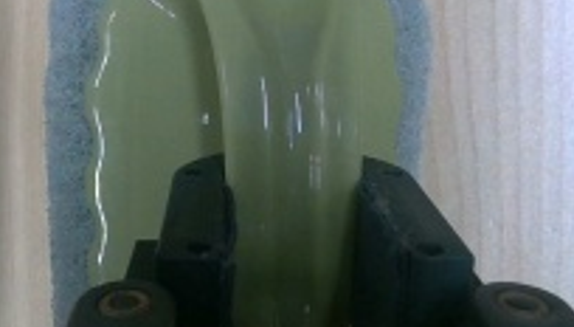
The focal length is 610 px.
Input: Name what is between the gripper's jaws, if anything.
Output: A glossy, pale green object
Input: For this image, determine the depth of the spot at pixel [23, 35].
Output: It's 20.6 cm away.
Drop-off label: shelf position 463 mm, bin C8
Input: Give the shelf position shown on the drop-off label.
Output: The shelf position is 463 mm.
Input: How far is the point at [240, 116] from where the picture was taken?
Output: 9.5 cm or so.
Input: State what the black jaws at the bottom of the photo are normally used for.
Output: They are normally used for gripping and holding objects.
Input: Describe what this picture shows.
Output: Black gripper jaws sit around a glossy, pale green object, with a shiny green area edged in fuzzy blue-grey behind it on a light wood-grain surface.
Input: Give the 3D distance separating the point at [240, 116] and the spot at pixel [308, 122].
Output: Around 1.1 cm, point to point.
